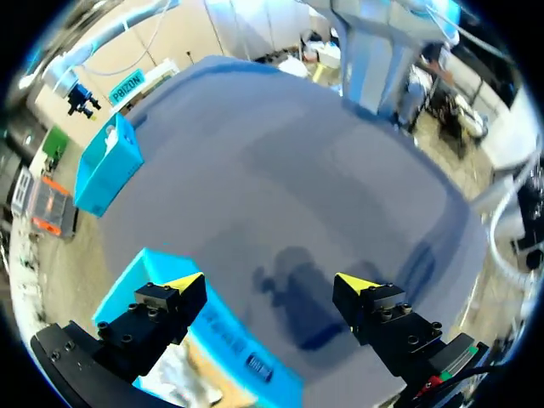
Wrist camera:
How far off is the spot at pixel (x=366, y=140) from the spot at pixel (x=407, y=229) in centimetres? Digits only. 24.1
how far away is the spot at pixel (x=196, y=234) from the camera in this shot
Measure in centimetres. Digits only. 37.5
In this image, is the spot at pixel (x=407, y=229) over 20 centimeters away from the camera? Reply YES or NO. YES
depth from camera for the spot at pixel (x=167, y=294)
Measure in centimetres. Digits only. 6.8
